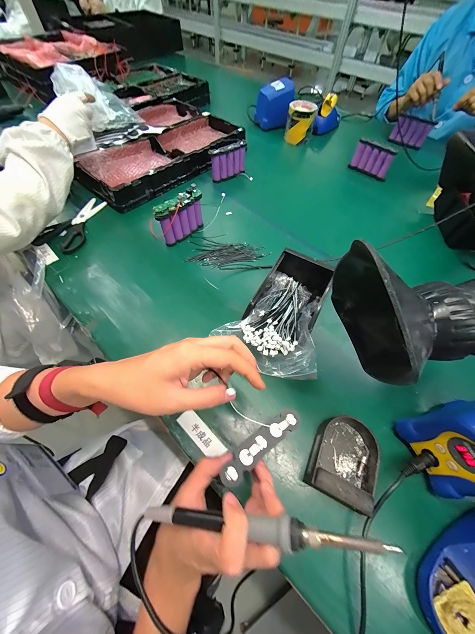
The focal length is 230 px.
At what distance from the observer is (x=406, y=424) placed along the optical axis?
1.064 ft

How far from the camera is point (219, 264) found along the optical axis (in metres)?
0.505

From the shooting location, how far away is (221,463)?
0.252 m

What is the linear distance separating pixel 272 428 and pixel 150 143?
83.0 centimetres

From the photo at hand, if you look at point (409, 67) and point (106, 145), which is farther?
point (409, 67)

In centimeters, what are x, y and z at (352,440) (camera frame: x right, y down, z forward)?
(16.5, 17.7, 33.0)

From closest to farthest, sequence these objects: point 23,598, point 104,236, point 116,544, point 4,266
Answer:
point 23,598 → point 116,544 → point 104,236 → point 4,266

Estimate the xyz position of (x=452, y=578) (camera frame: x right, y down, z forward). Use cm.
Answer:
(24.1, 29.3, 25.9)

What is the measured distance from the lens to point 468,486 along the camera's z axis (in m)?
0.264

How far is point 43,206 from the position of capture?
0.458 metres

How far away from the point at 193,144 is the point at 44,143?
42.8 cm

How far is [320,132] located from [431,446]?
986 mm

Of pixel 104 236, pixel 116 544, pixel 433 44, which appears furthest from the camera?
pixel 433 44

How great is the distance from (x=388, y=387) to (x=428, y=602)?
240 mm

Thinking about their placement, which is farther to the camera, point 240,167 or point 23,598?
point 240,167

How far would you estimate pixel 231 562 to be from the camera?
0.165 metres

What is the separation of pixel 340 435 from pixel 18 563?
36.5 cm

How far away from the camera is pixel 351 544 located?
0.529ft

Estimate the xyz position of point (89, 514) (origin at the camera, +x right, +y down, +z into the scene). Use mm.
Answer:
(-213, 284, 333)

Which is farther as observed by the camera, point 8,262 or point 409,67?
point 409,67

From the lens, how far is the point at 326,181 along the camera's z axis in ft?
2.520

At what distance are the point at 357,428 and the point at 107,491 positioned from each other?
1.355 feet

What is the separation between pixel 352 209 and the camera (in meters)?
0.766
